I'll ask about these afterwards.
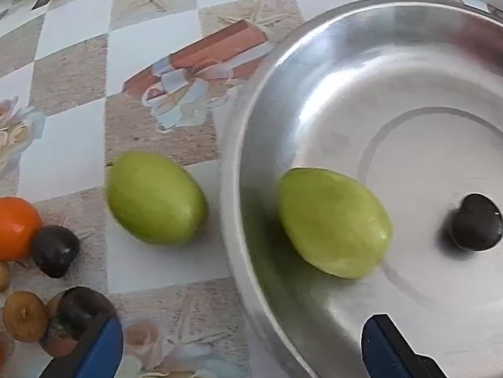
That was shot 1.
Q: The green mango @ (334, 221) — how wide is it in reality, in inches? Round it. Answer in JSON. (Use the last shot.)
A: {"result_in": 2}
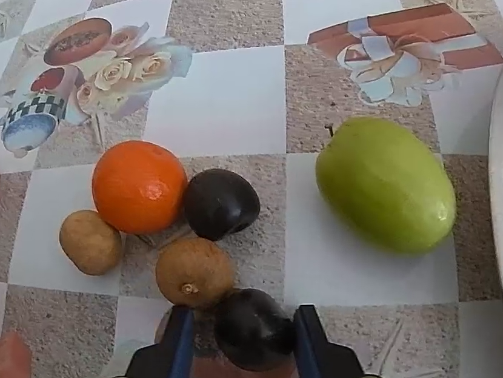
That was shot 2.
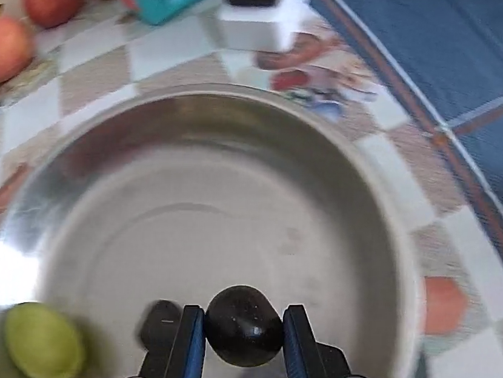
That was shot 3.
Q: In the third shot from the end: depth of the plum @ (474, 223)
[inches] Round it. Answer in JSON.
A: {"result_in": 6}
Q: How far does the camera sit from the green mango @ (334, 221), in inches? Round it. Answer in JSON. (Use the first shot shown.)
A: {"result_in": 5}
